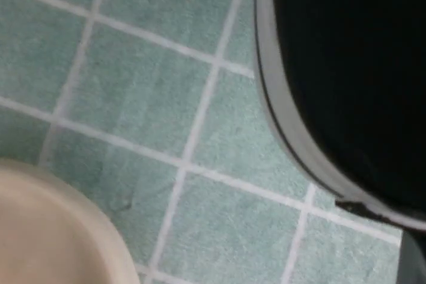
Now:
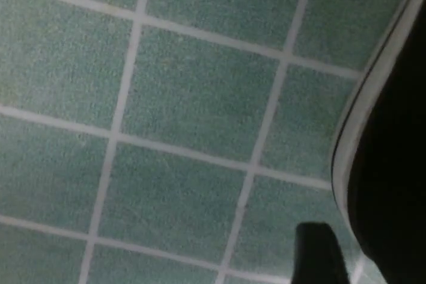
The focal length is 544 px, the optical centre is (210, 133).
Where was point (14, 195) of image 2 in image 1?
out of view
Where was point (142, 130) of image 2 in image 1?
out of view
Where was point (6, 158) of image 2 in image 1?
out of view
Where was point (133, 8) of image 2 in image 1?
out of view
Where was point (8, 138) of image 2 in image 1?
out of view
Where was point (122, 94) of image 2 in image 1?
out of view
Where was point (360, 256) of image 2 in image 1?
on the gripper
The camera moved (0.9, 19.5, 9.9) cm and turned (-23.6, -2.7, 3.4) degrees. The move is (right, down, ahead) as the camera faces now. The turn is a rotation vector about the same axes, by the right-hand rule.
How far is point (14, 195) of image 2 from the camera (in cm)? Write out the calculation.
Match in image 1: out of view, so can't triangulate
Depth by eye ≈ 19.0 cm
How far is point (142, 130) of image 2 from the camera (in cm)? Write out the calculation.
Match in image 1: out of view, so can't triangulate
Depth by eye ≈ 18.4 cm
